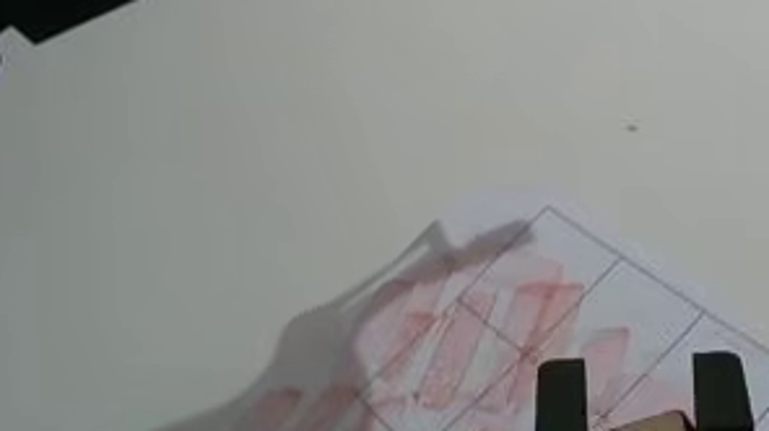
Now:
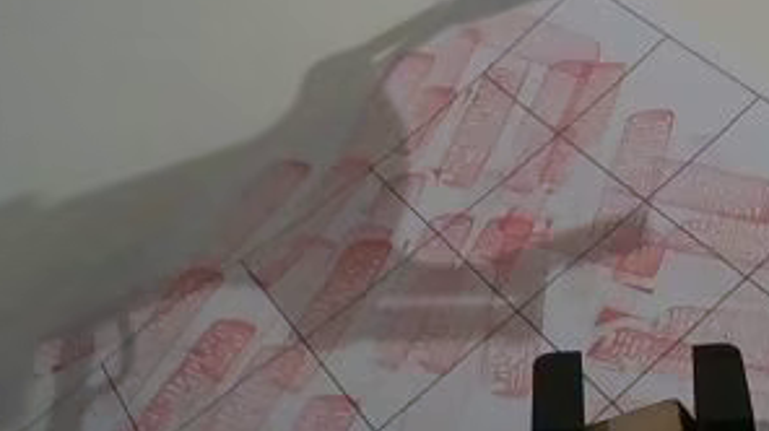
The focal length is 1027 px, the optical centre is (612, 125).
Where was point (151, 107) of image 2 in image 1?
[156, 340]
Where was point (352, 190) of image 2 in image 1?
[338, 416]
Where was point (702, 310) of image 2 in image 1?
out of view
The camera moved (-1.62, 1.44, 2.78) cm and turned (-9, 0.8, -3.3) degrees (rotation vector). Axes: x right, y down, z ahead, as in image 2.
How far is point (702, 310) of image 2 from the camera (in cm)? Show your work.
Same point in image 1: out of view, so can't triangulate
Depth ≈ 21.0 cm
